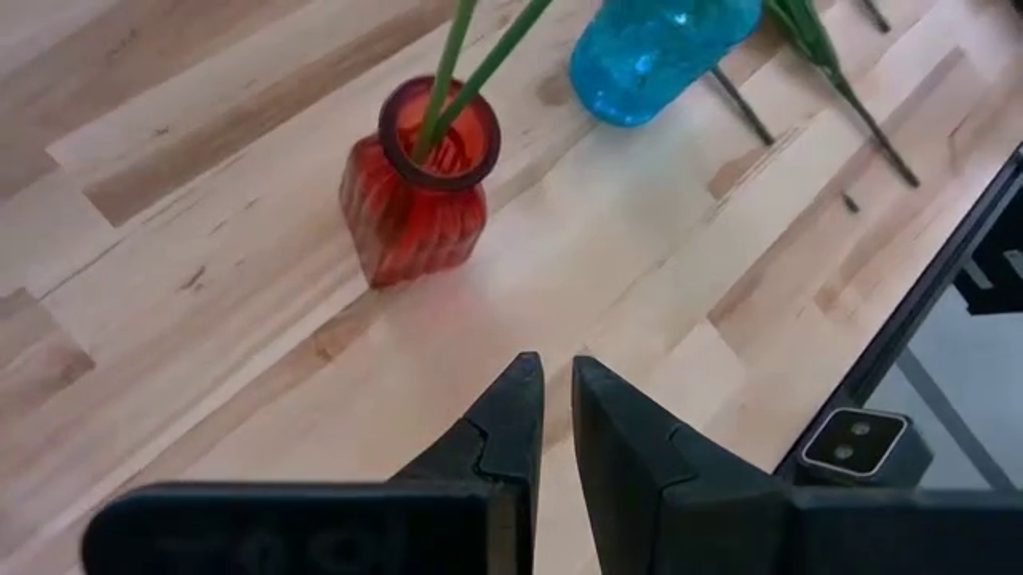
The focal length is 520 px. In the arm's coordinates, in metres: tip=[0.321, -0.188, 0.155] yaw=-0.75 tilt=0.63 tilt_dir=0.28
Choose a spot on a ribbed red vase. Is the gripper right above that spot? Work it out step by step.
Ribbed red vase: at (413, 205)
Spot straight below the gripper: (425, 384)
Offset right in the image ≈ -0.022 m
Offset up in the image ≈ 0.060 m
Image right, in the arm's axes = (cos(yaw), sin(yaw)) = (cos(-0.75), sin(-0.75)) = (0.732, -0.682)
Image up, in the arm's axes = (-sin(yaw), cos(yaw)) = (0.682, 0.732)
Move = offset right × image right + offset up × image up = -0.022 × (0.732, -0.682) + 0.060 × (0.682, 0.732) = (0.025, 0.059) m
New position = tip + move = (0.321, -0.188) + (0.025, 0.059) = (0.346, -0.129) m
Distance to move = √(0.025² + 0.059²) = 0.064 m
Lined up (within 0.02 m)? 0.064 ≥ 0.02, so no
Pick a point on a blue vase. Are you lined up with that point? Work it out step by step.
Blue vase: at (656, 56)
Spot straight below the gripper: (425, 384)
Offset right in the image ≈ 0.093 m
Offset up in the image ≈ 0.155 m
Image right, in the arm's axes = (cos(yaw), sin(yaw)) = (cos(-0.75), sin(-0.75)) = (0.732, -0.682)
Image up, in the arm's axes = (-sin(yaw), cos(yaw)) = (0.682, 0.732)
Move = offset right × image right + offset up × image up = 0.093 × (0.732, -0.682) + 0.155 × (0.682, 0.732) = (0.174, 0.050) m
New position = tip + move = (0.321, -0.188) + (0.174, 0.050) = (0.495, -0.138) m
Distance to move = √(0.174² + 0.050²) = 0.181 m
Lined up (within 0.02 m)? 0.181 ≥ 0.02, so no
